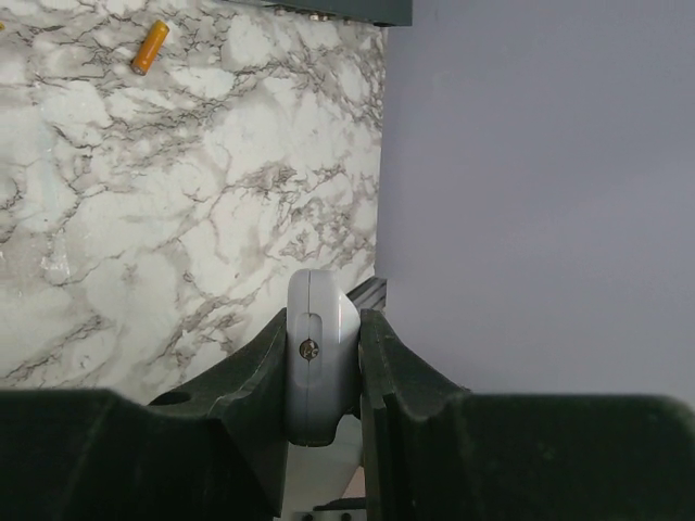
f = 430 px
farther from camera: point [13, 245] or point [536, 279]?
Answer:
point [536, 279]
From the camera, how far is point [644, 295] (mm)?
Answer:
687 millimeters
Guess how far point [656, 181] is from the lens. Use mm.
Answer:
641 millimeters
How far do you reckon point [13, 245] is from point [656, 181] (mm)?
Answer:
781 millimeters
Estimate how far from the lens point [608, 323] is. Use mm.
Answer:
719 millimeters
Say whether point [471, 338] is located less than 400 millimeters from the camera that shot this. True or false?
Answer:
false
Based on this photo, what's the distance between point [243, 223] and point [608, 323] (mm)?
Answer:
635 millimeters
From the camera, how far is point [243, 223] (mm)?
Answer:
438 millimeters
